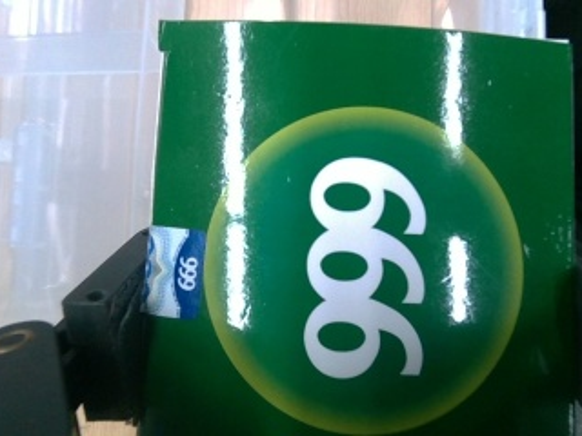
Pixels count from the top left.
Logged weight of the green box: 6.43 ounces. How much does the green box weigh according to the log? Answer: The log gives the green box's weight as 6.43 ounces.
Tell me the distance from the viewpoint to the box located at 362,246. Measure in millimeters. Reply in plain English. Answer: The box located at 362,246 appears at a camera distance of 73 mm.
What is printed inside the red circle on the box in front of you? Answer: The circle on the box is green with a yellowish edge, not red, and it has white digits printed in it.
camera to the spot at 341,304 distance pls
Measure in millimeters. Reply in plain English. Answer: The spot at 341,304 appears at a camera distance of 72 mm.
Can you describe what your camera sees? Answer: A glossy green box with large white curved digits in a yellow-edged circle fills most of the view, with a black gripper finger at its left side and clear plastic behind it on a wood-look surface.
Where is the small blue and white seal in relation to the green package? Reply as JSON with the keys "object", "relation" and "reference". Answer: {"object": "blue and white seal", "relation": "on", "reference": "green package"}
